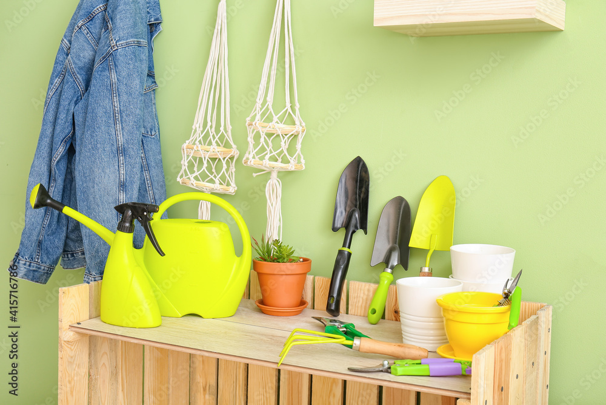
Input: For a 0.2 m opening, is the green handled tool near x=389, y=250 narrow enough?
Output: Yes
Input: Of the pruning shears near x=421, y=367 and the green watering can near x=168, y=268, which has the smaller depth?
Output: The pruning shears
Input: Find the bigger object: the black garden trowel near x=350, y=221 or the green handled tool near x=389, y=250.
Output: The black garden trowel
